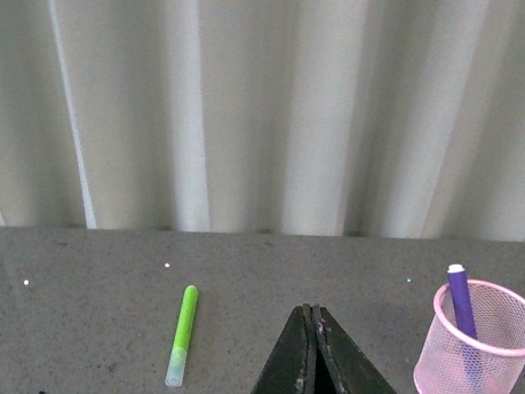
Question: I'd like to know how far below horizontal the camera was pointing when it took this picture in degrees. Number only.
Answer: 26

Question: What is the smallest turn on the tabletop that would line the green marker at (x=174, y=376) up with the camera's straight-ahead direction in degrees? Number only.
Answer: 2

